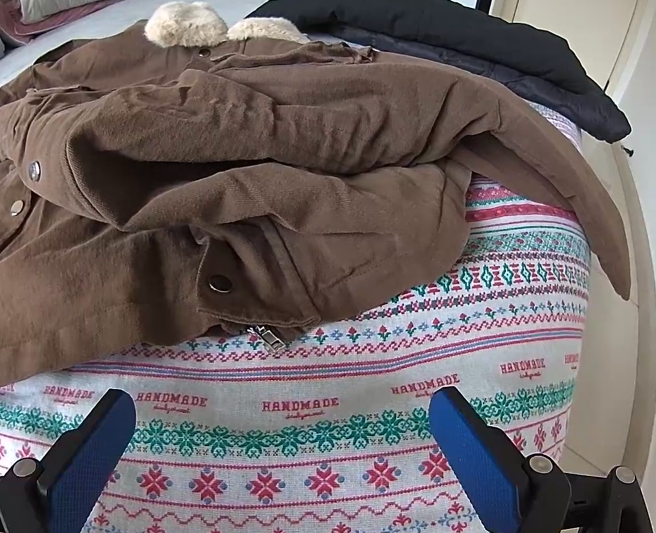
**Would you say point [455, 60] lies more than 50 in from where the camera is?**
No.

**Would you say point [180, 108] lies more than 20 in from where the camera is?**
No.

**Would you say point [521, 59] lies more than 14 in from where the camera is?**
Yes.

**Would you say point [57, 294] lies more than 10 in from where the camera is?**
No.

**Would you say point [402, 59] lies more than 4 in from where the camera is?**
Yes.

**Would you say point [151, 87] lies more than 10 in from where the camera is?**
No.

